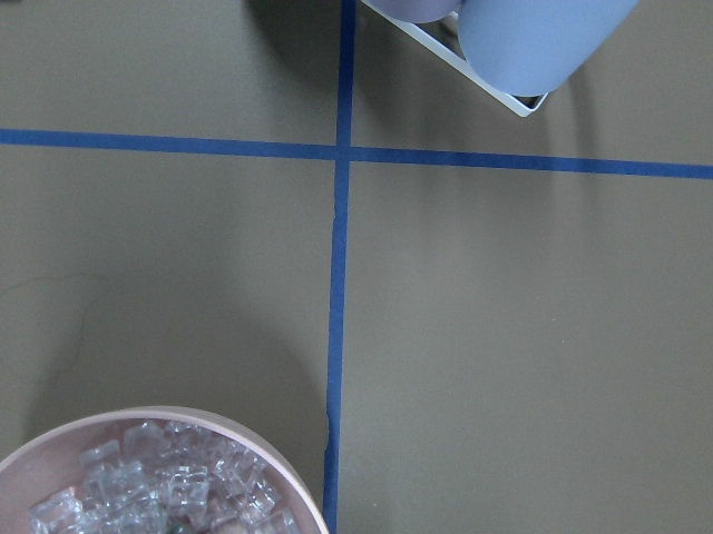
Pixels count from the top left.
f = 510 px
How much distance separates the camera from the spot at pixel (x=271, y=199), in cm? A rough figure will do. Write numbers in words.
thirty-five centimetres
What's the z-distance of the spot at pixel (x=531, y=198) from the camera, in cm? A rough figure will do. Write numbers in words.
thirty-seven centimetres
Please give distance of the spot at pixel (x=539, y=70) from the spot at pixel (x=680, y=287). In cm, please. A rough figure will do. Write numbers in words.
twenty-one centimetres
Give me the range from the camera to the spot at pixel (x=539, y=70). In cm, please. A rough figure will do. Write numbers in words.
twenty-eight centimetres
